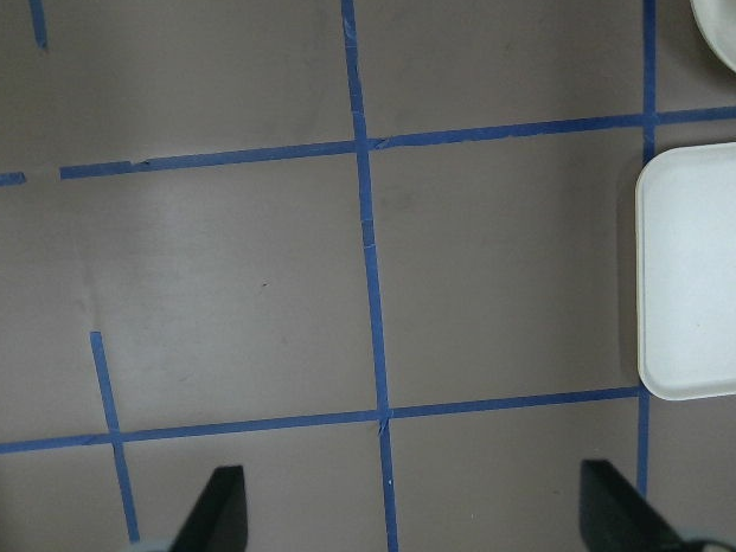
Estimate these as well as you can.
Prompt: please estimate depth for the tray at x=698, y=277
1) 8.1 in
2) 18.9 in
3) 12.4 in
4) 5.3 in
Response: 2) 18.9 in

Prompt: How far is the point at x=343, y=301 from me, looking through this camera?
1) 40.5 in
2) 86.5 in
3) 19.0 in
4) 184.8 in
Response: 3) 19.0 in

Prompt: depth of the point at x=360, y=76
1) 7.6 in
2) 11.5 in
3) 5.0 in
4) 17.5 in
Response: 4) 17.5 in

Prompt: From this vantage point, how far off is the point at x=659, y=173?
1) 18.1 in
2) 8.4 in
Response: 1) 18.1 in

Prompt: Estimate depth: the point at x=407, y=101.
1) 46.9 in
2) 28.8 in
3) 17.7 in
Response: 3) 17.7 in

